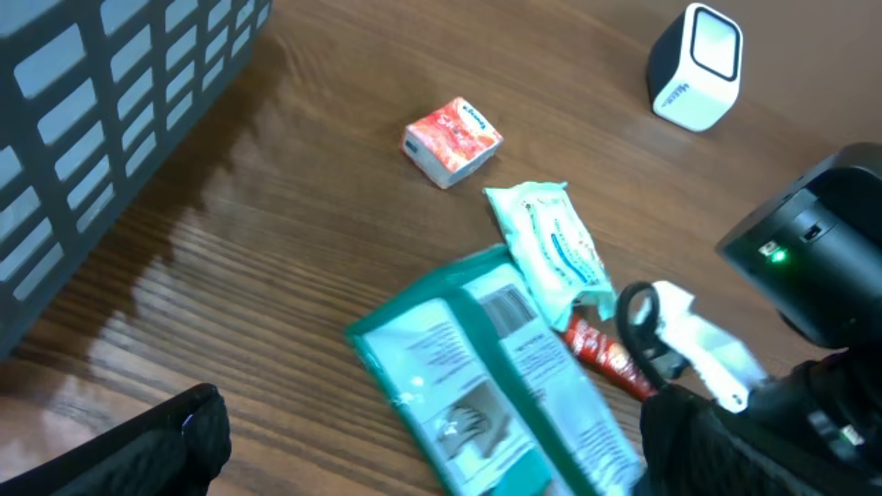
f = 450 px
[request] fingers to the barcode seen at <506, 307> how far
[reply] approx. 21.7 centimeters
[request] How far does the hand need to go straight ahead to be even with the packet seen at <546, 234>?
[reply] approx. 23.6 centimeters
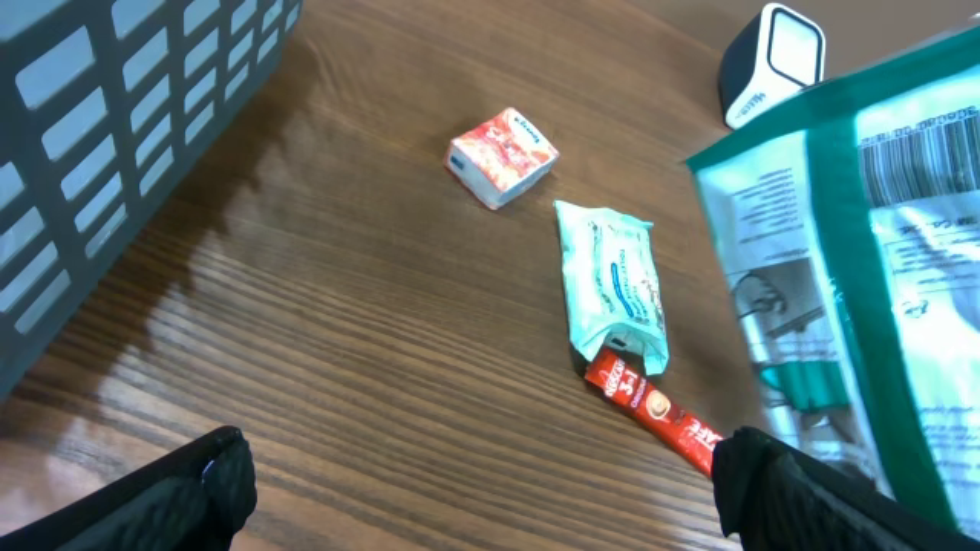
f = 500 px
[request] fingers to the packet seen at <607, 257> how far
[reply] approx. 25.8 centimeters
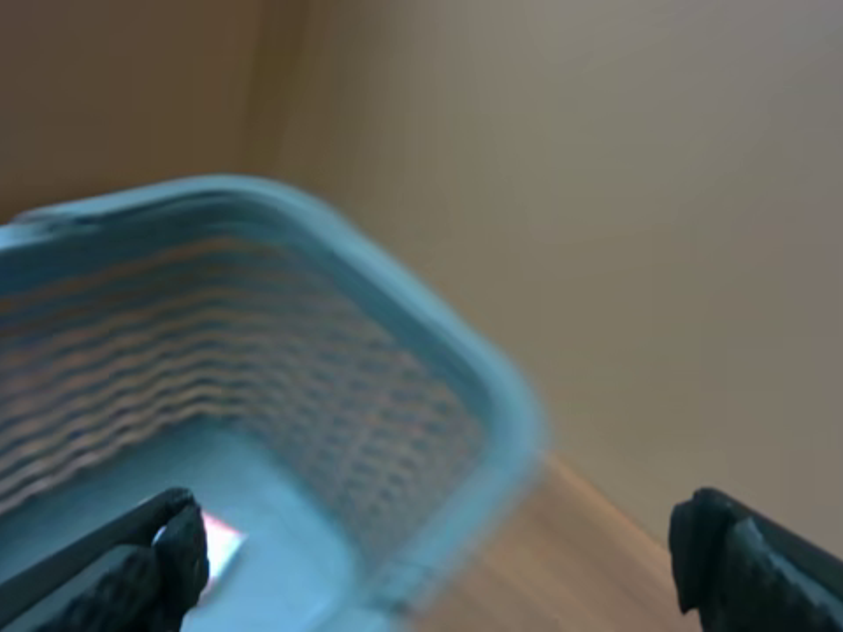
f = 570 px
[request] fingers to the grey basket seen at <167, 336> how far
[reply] approx. 41.1 centimeters
